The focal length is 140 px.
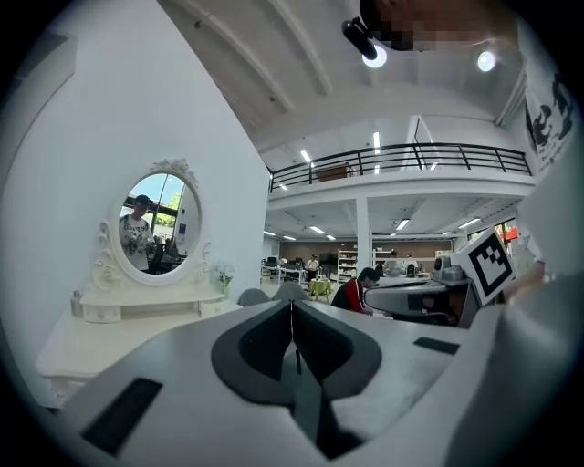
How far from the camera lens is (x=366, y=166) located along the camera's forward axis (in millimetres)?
3101

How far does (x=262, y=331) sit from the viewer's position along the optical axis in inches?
2.81

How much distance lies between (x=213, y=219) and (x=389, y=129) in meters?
5.25

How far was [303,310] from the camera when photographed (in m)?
0.09

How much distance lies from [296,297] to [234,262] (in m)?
0.99

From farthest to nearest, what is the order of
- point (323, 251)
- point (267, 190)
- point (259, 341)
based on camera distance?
point (323, 251) → point (267, 190) → point (259, 341)

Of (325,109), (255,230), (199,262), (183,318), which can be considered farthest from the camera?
(325,109)

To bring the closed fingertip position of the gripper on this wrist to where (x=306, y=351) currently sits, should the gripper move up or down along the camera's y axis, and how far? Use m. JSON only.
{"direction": "down", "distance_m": 0.034}

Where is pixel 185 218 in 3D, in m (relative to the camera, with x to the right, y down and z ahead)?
(-0.661, -0.095, 0.729)

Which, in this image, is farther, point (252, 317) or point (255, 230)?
point (255, 230)

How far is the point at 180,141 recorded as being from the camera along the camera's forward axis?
0.62 metres

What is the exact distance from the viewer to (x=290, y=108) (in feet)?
11.00

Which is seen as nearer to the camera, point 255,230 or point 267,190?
point 255,230

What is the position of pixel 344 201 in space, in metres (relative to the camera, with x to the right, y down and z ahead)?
(1.214, -0.762, 3.054)

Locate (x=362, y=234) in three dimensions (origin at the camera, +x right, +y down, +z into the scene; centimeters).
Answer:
(141.4, 2.3, 259.4)

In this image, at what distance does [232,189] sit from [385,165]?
3.75 meters

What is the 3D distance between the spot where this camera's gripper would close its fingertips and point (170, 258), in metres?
0.88

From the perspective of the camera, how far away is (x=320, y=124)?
3.62 meters

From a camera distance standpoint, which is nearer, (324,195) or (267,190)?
(267,190)

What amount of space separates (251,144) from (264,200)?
2.007 feet

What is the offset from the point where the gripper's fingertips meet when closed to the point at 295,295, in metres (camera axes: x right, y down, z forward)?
(0.029, 0.744, 1.586)

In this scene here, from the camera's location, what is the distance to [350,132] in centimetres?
361.6

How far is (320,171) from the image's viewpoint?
3.60 metres

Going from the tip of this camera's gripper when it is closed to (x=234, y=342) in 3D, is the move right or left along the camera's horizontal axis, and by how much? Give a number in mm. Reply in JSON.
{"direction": "left", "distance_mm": 35}

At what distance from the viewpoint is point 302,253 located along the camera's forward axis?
19.887 feet

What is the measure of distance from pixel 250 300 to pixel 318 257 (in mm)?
5117

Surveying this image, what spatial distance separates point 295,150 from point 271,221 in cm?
279.3
